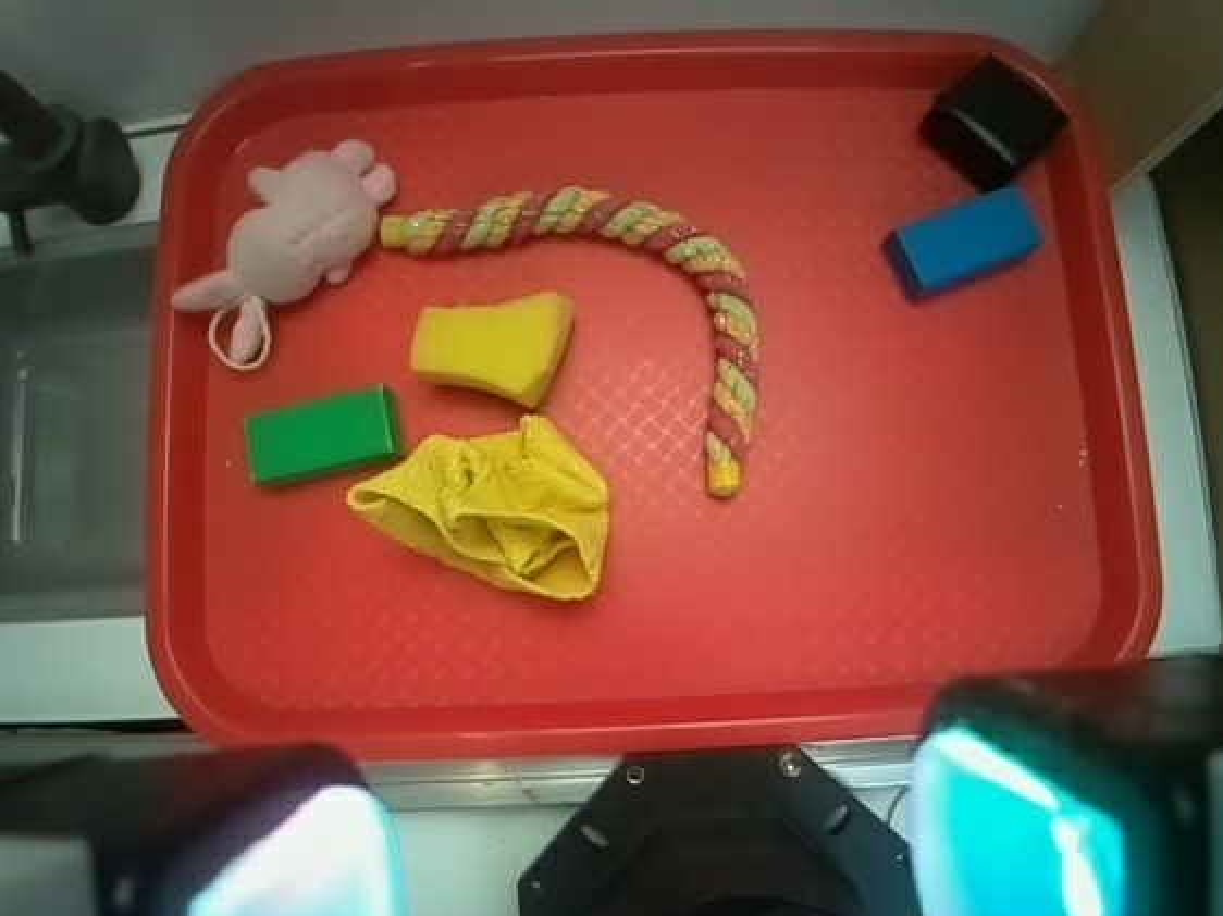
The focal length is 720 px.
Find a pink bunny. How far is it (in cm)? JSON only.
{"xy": [299, 220], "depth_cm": 27.0}
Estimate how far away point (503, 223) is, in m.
0.288
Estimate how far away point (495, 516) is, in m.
0.235
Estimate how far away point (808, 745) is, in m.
0.280
